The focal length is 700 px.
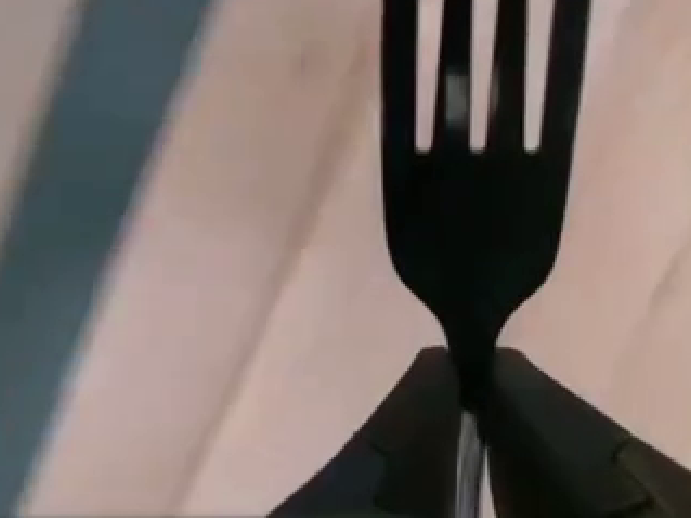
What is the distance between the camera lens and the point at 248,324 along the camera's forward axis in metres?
0.18

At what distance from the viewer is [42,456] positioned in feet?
0.60

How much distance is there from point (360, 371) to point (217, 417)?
39 millimetres

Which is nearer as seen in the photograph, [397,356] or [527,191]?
[527,191]

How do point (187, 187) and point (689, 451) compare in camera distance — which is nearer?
point (187, 187)

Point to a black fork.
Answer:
(475,226)

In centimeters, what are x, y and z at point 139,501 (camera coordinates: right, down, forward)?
(-5.4, 6.5, 19.1)

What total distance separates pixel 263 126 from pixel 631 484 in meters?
0.13

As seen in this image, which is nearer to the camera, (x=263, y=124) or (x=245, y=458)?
(x=263, y=124)

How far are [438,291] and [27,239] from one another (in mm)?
111

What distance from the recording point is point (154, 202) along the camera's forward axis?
17.0 centimetres

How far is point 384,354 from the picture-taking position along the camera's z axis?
0.620ft

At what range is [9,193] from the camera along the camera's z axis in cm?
16.5

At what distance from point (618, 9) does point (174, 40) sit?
108 millimetres

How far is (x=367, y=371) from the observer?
190 millimetres

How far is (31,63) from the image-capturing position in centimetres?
15.8

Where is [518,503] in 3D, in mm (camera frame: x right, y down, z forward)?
(21, 29, 82)

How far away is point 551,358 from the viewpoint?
0.645 ft
